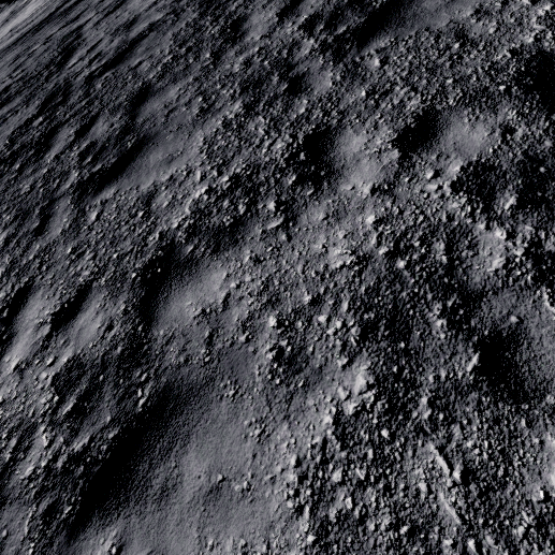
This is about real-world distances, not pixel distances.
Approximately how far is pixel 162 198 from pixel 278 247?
6.48 ft

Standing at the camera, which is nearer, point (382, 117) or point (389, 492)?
point (389, 492)

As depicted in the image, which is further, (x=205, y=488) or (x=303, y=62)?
(x=303, y=62)

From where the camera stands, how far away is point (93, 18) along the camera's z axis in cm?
1057

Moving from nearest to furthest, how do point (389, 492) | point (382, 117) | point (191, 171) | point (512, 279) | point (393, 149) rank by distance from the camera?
point (389, 492) < point (512, 279) < point (393, 149) < point (382, 117) < point (191, 171)

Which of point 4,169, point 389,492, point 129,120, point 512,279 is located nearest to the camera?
point 389,492

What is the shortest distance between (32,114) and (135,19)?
350cm

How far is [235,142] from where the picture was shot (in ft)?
14.6

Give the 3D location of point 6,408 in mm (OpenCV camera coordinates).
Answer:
(-2698, 1311, 3408)

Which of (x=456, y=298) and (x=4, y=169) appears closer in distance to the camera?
(x=456, y=298)

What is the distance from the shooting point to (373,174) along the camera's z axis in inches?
130

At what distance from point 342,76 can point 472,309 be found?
3.42 meters

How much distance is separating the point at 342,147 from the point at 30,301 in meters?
4.11

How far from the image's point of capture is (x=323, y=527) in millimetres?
1955

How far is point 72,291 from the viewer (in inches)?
159

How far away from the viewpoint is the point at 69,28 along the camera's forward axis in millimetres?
11205

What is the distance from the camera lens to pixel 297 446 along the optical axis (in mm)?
2245

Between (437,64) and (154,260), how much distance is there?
375 centimetres

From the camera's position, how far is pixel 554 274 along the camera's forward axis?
7.34 ft

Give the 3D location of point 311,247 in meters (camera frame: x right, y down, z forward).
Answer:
(0.31, -0.27, 3.09)

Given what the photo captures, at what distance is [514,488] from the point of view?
5.73 ft

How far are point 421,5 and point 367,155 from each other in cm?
268

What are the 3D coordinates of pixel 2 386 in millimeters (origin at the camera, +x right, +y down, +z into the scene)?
(-2895, 1159, 3608)
